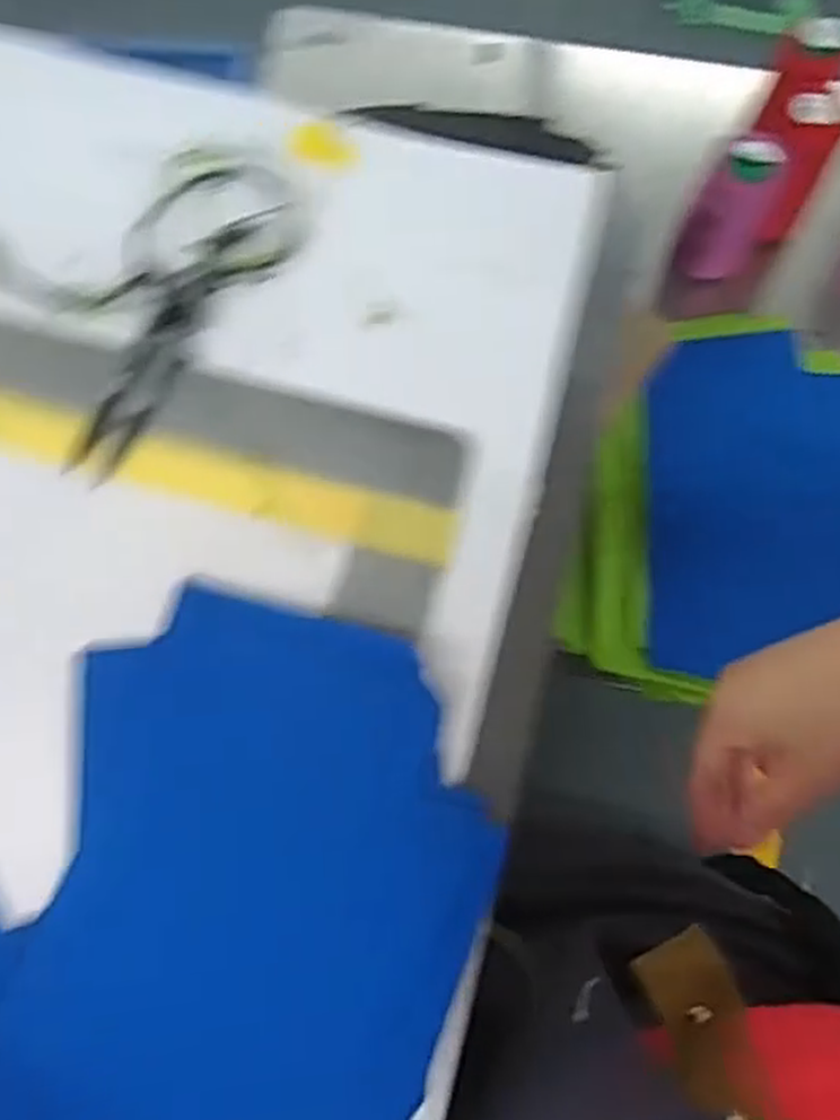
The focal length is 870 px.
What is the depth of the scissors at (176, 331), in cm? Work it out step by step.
Edge pixels: (290, 185), (66, 458)
Physical size across the view ≈ 16.0 cm
Size in pixels = sqrt((290 - 66)^2 + (458 - 185)^2) = 353 px
Depth = focal length * physical size / size in pixels = 870 * 16.0 / 353 = 39.4 cm
